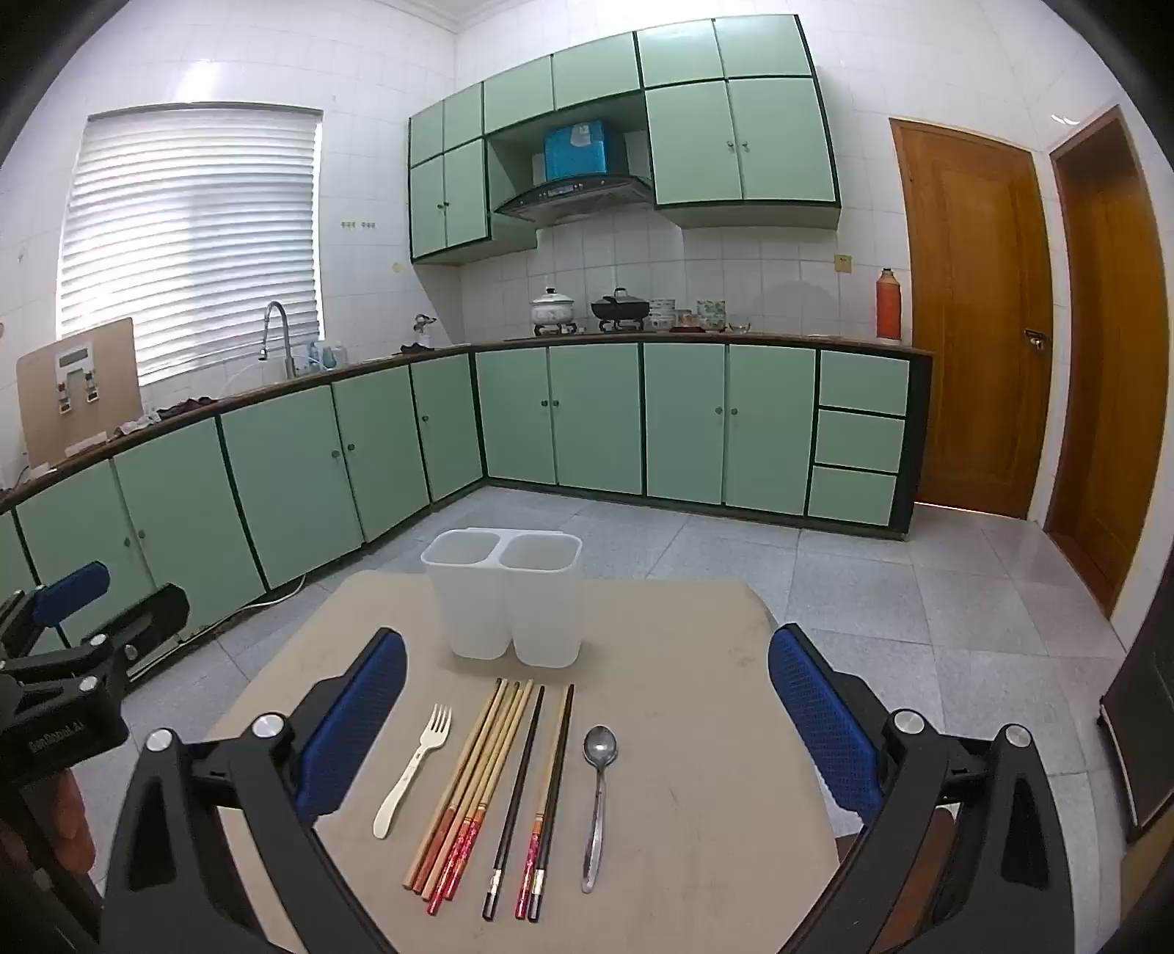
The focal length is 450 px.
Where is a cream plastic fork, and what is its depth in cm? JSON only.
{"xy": [414, 766], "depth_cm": 31.0}
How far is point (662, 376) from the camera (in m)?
1.832
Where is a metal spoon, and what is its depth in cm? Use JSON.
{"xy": [599, 795], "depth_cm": 29.1}
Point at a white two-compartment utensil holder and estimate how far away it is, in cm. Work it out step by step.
Position in the image: (507, 599)
Edges: (435, 596), (584, 600)
Apparent size = √((584 - 435)² + (600 - 596)²) = 149 px
True size ≈ 14.6 cm
Depth = focal length · true size / apparent size = 450 · 14.6 / 149 = 44.1 cm
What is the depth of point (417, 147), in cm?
200.6
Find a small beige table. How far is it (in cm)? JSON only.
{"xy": [695, 734], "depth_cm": 34.1}
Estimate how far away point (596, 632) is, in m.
0.487
